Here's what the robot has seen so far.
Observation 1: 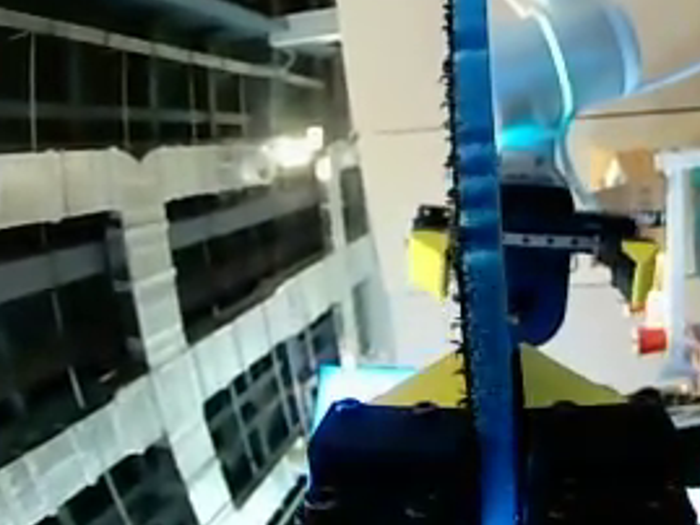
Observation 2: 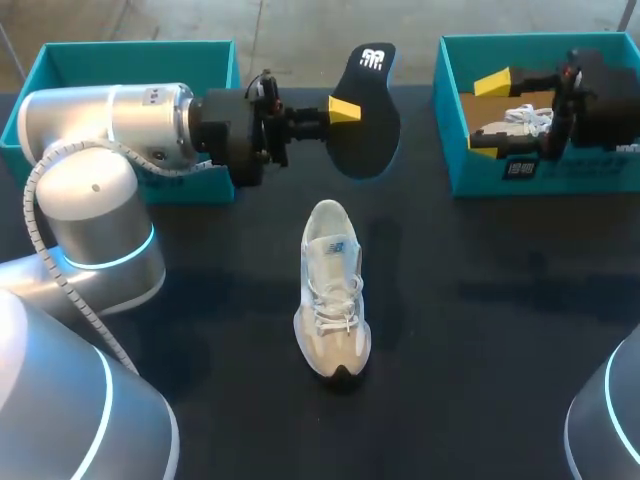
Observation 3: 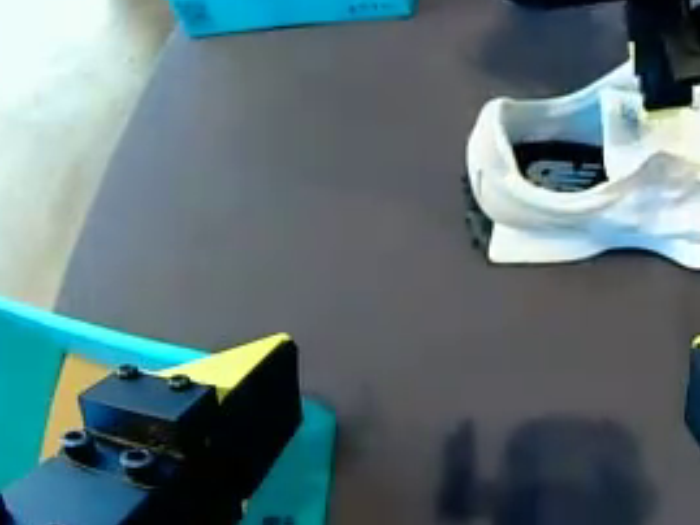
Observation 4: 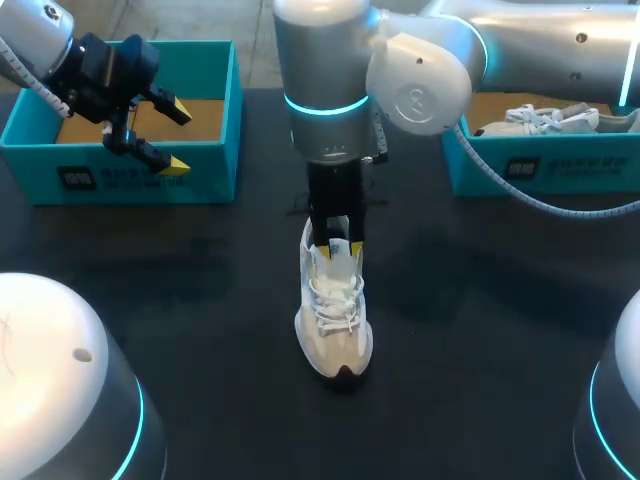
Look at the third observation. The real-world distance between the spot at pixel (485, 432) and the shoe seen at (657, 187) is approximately 0.20 m.
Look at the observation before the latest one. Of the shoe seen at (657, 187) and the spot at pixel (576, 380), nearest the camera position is the shoe seen at (657, 187).
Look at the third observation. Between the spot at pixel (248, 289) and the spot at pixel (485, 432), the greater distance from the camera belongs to the spot at pixel (248, 289).
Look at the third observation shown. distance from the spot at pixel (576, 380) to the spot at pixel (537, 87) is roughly 0.27 m
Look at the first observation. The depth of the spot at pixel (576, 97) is 0.43 m.
